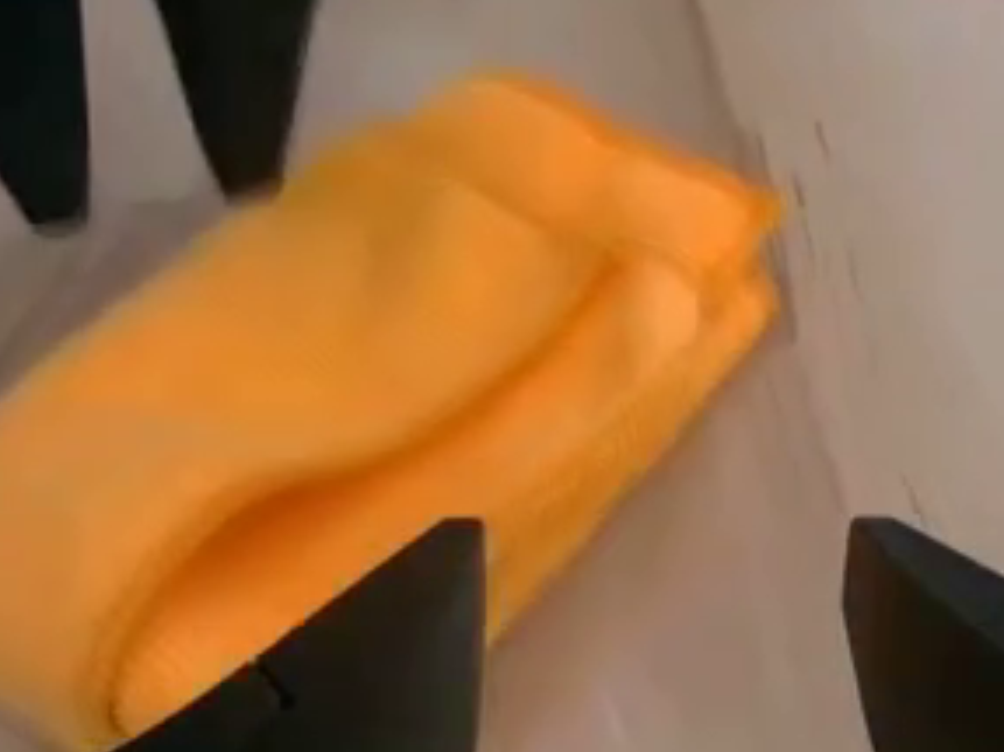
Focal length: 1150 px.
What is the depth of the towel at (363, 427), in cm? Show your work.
True span: about 16.7 cm
Opposite edges: (8, 704), (708, 158)
Span in the image = sqrt((708 - 8)^2 + (704 - 158)^2) = 888 px
Depth = focal length * true span / span in the image = 1150 * 16.7 / 888 = 21.6 cm
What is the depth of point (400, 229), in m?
0.236
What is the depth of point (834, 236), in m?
0.270
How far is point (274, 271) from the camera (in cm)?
23.0
